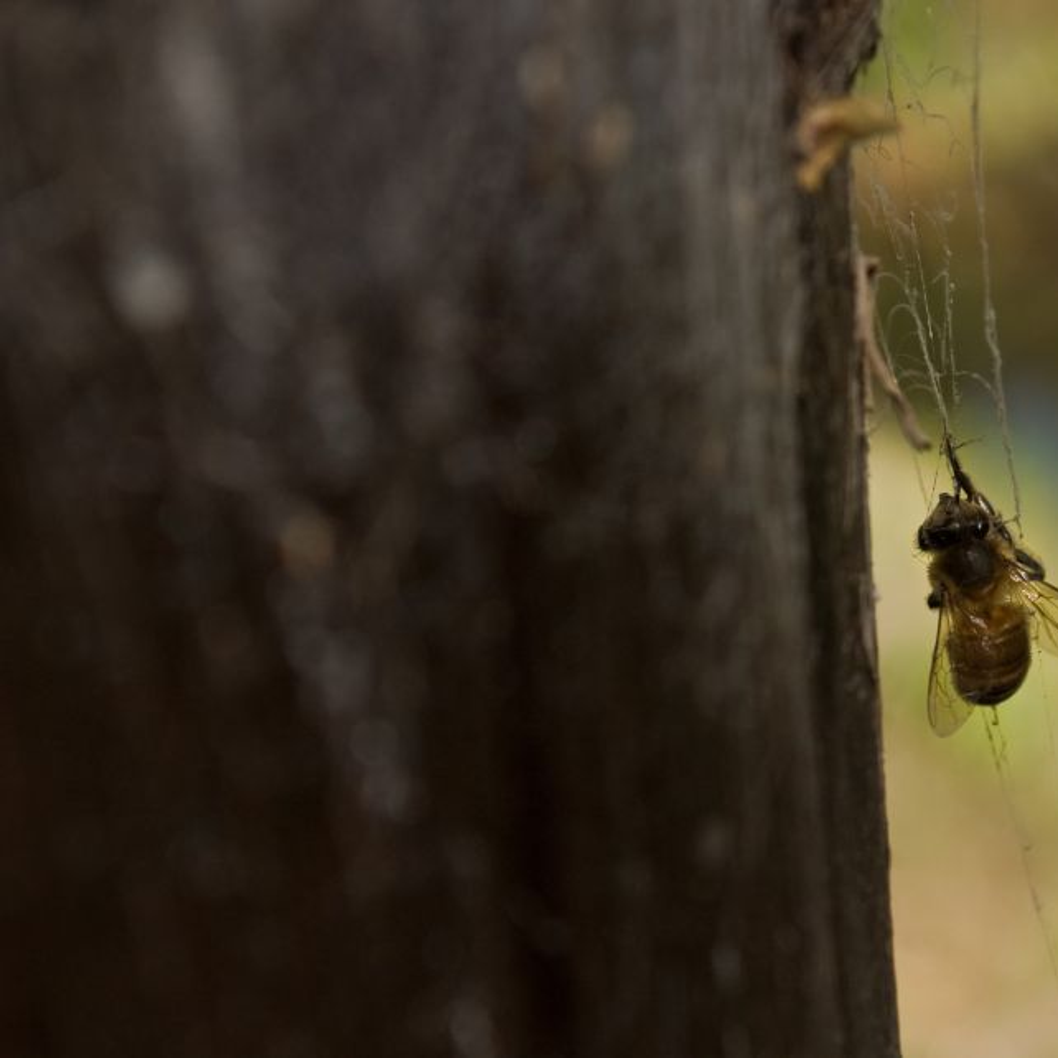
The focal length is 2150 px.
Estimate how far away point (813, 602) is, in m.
0.124
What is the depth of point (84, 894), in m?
0.110
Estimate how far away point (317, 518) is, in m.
0.109
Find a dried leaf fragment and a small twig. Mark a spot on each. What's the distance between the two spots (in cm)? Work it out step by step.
Dried leaf fragment: at (836, 134), depth ≈ 12.1 cm
Small twig: at (879, 355), depth ≈ 14.1 cm
Gap across the image ≈ 1.1 cm
Depth gap = 14.1 - 12.1 = 2.0 cm
Total distance = √(gap across the image² + depth gap²) = √(1.1² + 2.0²) = 2.3 cm
